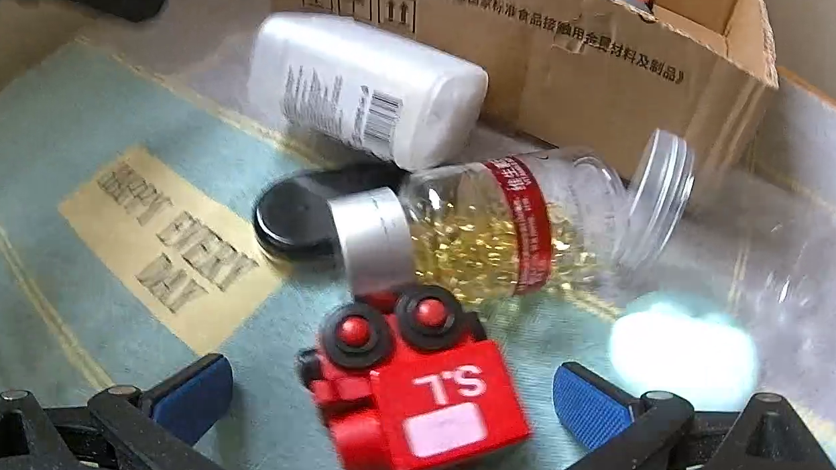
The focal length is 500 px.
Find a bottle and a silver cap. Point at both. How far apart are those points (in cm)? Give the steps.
Bottle: at (551, 218), depth ≈ 14.3 cm
Silver cap: at (369, 220), depth ≈ 14.0 cm
Difference across the image ≈ 5.4 cm
Depth difference = 14.3 - 14.0 = 0.3 cm
Total distance = √(difference across the image² + depth difference²) = √(5.4² + 0.3²) = 5.4 cm
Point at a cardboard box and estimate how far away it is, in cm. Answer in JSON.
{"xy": [580, 66], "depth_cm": 18.3}
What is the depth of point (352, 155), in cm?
22.0
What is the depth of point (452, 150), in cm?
18.4
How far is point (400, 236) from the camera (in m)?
0.139
